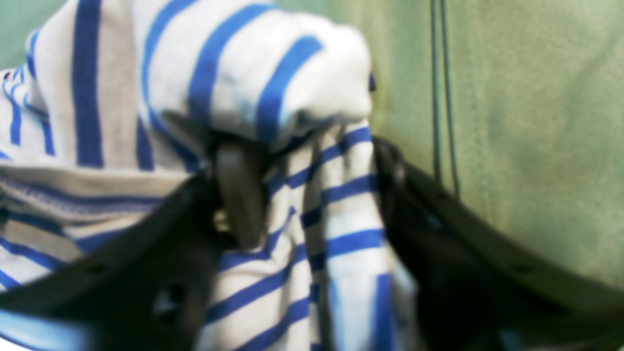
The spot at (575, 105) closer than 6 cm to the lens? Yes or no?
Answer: No
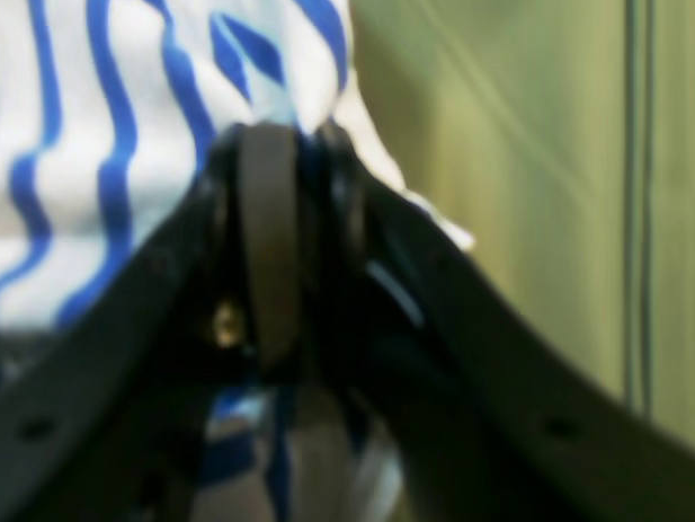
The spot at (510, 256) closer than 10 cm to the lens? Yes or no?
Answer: No
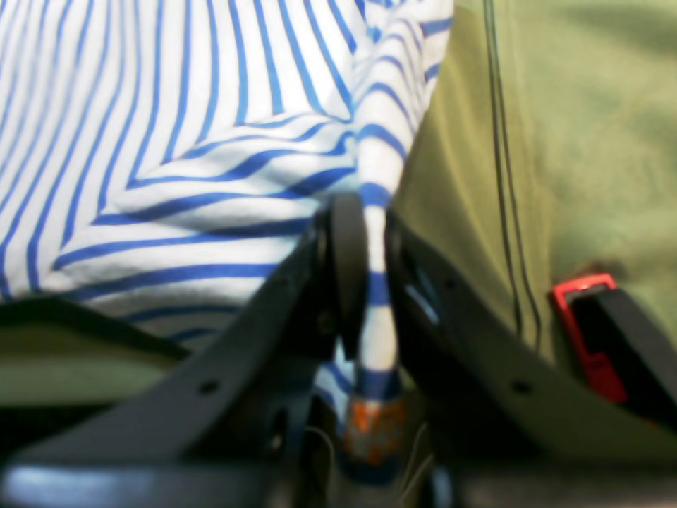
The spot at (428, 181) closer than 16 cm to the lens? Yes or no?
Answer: No
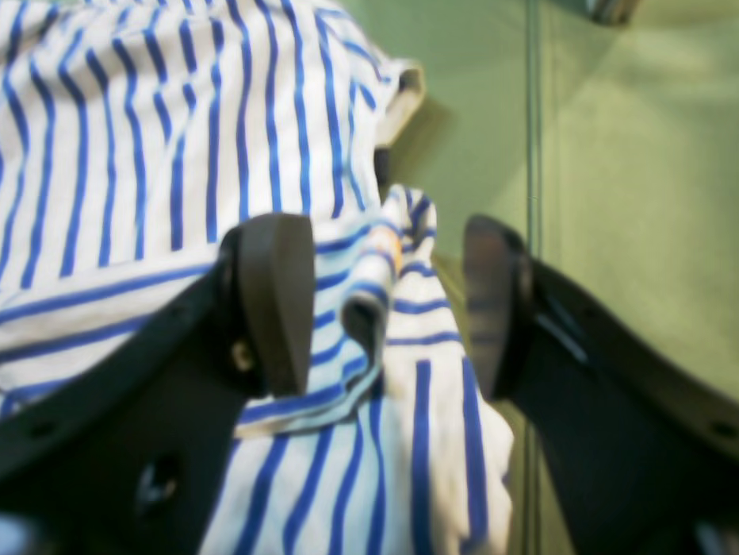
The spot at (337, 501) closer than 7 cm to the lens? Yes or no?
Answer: No
